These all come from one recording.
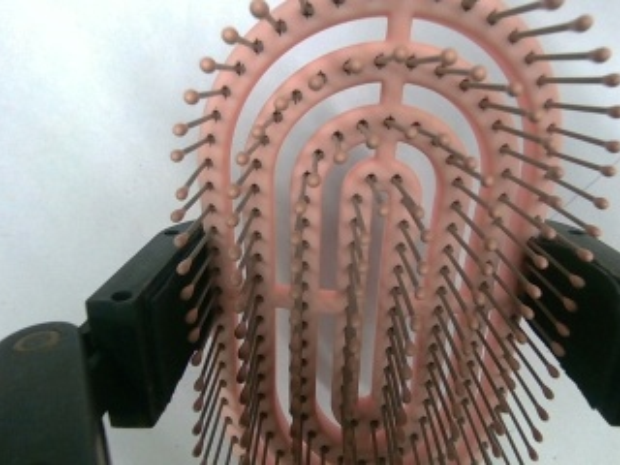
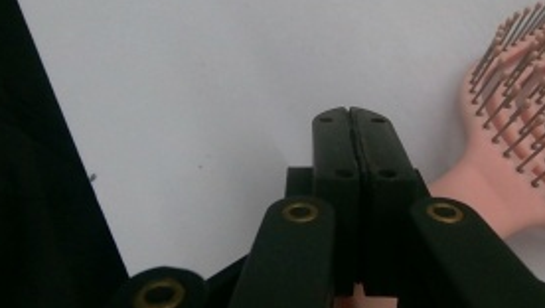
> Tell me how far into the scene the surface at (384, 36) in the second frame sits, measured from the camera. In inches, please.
It's 5.8 inches away.
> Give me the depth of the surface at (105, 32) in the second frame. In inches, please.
The depth is 6.0 inches.
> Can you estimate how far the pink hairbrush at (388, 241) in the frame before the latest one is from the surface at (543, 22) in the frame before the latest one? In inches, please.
Roughly 3.8 inches.
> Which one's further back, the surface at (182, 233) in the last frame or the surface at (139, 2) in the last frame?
The surface at (139, 2) in the last frame.
